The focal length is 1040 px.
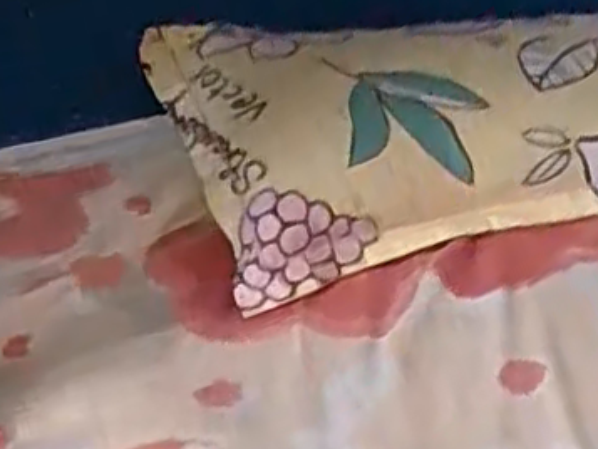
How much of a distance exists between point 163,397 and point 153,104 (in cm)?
42.1

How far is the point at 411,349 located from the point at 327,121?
0.262 m

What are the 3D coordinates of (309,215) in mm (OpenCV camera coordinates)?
(10, -9, 1047)

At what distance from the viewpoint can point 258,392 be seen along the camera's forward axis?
2.965ft

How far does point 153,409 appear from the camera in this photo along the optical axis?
2.979 ft

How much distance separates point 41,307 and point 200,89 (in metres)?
0.310

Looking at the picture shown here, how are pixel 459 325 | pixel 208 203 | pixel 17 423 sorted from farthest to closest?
pixel 208 203 → pixel 459 325 → pixel 17 423

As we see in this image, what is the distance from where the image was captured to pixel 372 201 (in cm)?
107.7

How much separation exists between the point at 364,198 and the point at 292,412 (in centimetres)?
27.6

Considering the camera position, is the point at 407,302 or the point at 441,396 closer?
the point at 441,396

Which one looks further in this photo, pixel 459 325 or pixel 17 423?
pixel 459 325

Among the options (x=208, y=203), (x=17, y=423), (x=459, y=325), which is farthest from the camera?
(x=208, y=203)

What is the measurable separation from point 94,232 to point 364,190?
0.944ft

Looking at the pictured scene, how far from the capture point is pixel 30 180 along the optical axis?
3.873 ft

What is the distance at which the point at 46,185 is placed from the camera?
1.169m

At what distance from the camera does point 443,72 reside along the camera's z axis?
115.3cm

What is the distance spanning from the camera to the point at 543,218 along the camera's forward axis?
115.2 centimetres

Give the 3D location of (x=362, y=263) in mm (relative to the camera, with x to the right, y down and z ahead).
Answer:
(67, 41, 1086)

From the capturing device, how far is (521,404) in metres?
0.885

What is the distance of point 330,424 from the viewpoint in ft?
2.838

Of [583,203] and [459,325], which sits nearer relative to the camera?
[459,325]

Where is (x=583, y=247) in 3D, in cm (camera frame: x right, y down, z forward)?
(30.3, 2.4, 109.5)

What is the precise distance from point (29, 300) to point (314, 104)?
13.61 inches
